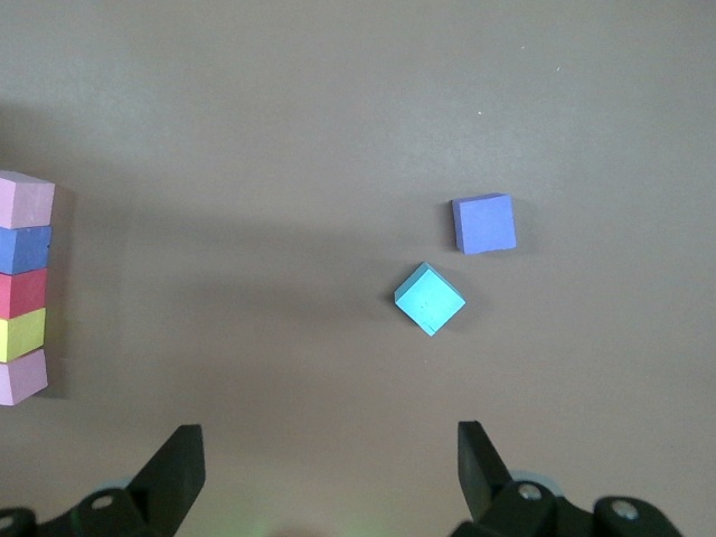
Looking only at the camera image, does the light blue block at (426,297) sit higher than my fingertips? yes
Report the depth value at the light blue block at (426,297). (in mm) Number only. 516
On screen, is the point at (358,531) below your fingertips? yes
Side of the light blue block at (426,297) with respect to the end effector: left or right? right
